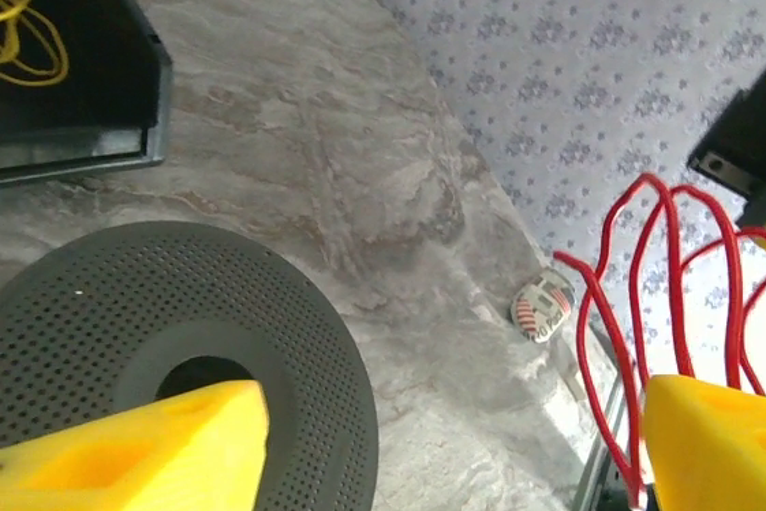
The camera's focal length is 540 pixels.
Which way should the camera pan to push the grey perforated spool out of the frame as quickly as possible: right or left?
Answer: Right
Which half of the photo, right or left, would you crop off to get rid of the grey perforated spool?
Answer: Left
